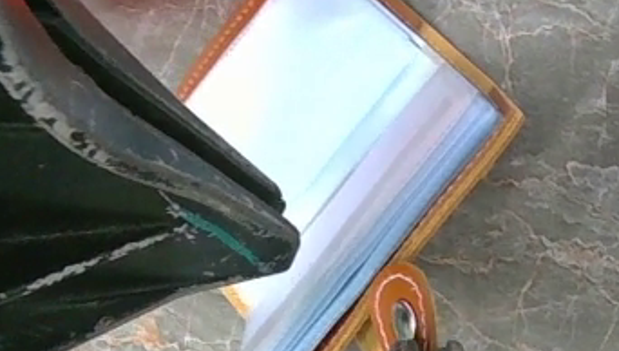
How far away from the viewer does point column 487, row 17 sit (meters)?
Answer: 0.226 meters.
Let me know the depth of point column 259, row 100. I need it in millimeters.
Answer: 256 millimeters.
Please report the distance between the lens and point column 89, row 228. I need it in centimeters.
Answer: 15.2 centimeters.
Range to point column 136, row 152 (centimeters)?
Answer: 13.6 centimeters.
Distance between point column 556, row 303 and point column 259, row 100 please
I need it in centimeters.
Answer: 11.3 centimeters.
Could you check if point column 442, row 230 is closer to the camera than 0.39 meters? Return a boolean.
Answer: True
